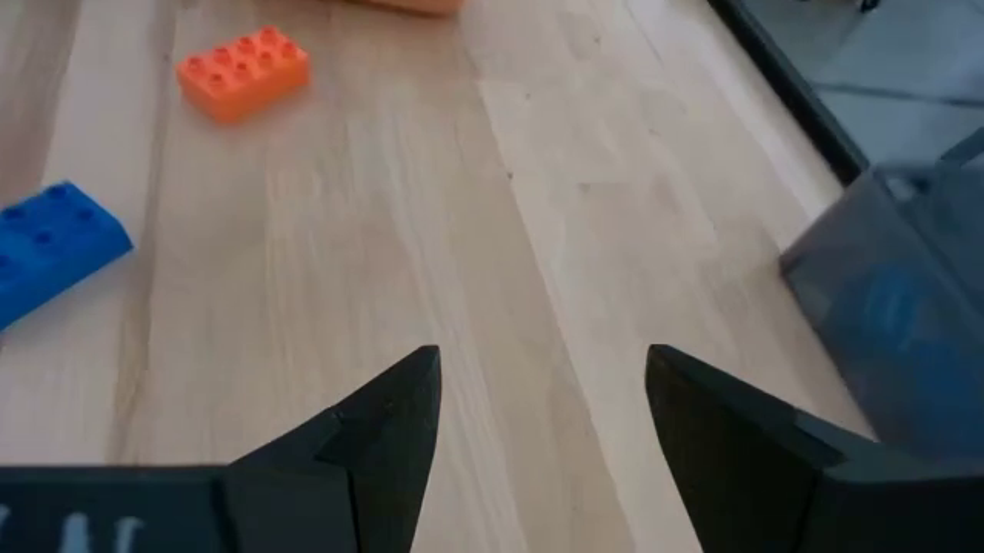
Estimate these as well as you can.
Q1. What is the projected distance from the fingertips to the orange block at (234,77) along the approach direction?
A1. The orange block at (234,77): 19.3 cm.

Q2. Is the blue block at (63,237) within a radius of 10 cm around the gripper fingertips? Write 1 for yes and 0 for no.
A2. 0

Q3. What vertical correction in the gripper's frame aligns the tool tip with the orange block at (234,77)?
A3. You'd move 6.4 cm up.

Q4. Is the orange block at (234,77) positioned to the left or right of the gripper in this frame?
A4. It's left for the orange block at (234,77).

